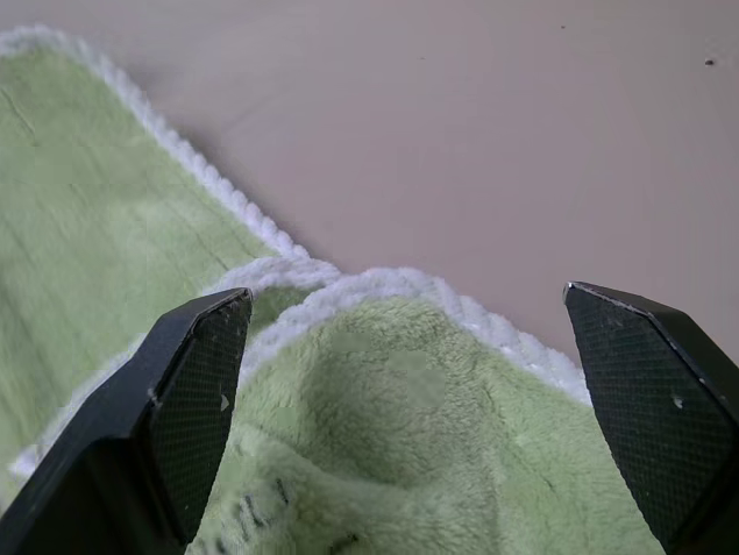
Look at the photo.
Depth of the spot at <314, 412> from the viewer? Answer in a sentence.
Its depth is about 11.2 cm.

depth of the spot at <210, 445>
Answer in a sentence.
That's 7.7 cm.

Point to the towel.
<383, 406>

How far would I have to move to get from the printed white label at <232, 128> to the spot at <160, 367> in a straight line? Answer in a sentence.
No printed white label in view, so I can't say.

